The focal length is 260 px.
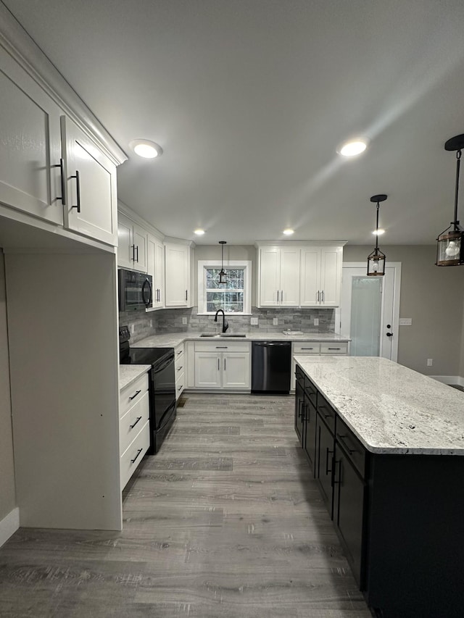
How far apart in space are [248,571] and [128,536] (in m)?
0.80

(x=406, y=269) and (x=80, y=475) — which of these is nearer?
(x=80, y=475)

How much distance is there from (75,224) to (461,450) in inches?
78.3

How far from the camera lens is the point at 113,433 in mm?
1703

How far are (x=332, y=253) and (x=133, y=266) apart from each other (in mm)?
3107

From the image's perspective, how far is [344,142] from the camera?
59.9 inches

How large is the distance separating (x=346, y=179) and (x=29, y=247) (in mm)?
2236

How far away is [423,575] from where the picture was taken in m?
1.16

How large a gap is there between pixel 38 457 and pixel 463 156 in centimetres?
340

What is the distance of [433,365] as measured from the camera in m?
4.72

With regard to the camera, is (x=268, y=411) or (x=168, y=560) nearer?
(x=168, y=560)

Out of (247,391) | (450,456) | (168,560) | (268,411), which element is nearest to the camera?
(450,456)

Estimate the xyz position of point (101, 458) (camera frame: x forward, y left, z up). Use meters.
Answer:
(1.72, 0.86, -0.98)

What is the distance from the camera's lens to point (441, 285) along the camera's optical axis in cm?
464

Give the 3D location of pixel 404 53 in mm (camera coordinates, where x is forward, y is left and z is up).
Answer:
(972, -640, 948)

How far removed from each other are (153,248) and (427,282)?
4.70 meters

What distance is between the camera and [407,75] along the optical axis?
1.06 metres

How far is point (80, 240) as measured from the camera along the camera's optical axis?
1.35 m

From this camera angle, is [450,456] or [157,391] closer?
[450,456]

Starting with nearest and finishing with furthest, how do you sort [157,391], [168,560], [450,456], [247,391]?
[450,456] < [168,560] < [157,391] < [247,391]

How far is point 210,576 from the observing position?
1.46 metres

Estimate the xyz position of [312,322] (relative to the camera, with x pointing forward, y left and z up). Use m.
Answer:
(4.73, -1.46, -0.25)

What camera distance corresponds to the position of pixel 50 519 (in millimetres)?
1749
